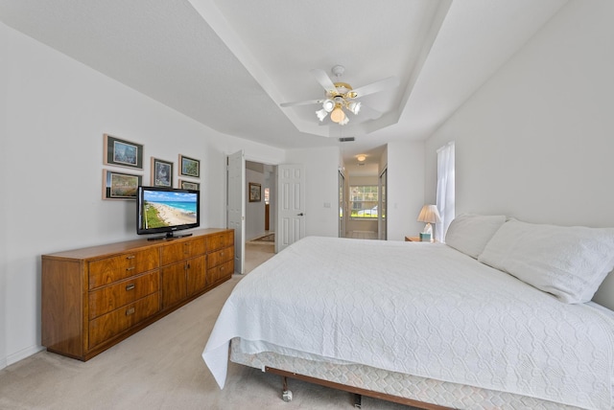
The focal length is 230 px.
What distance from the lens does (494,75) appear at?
2.26m

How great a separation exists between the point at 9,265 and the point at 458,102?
465 centimetres

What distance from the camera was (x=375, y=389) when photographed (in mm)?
1214

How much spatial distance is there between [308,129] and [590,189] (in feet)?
12.0

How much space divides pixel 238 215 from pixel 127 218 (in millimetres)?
1537

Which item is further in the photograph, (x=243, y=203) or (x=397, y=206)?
(x=397, y=206)

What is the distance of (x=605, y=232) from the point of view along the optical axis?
3.75ft

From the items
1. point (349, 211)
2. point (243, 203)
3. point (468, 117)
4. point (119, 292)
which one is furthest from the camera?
point (349, 211)

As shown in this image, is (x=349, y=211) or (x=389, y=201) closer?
(x=389, y=201)

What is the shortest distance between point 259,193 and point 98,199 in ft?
18.9

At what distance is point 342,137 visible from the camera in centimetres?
457

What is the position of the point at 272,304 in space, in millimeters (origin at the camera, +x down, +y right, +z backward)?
(560, -192, -1285)

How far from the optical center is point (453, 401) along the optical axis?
1122 mm

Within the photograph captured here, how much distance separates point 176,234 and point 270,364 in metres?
2.29

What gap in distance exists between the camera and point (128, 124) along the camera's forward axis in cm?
256

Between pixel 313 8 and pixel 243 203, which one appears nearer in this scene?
pixel 313 8

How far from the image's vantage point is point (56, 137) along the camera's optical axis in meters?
1.96

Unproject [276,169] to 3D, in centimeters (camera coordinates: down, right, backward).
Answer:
(-89, -75, -563)

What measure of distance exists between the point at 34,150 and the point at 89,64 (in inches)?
37.6

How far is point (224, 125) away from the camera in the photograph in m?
3.78

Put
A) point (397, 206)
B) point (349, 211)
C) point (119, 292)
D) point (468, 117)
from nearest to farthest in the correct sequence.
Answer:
point (119, 292)
point (468, 117)
point (397, 206)
point (349, 211)

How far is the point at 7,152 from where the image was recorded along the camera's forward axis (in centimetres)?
169

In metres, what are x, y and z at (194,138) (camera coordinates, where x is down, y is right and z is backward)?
(-1.04, -1.76, -3.56)
